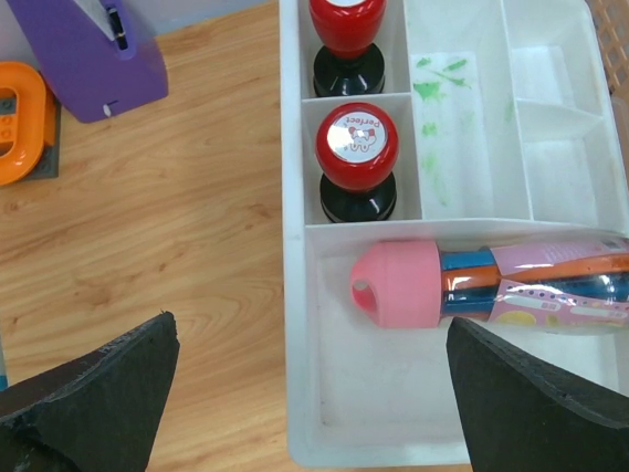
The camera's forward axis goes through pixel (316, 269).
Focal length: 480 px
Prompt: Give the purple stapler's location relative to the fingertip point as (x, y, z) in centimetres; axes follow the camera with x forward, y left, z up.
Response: (29.8, 20.5, 22.1)

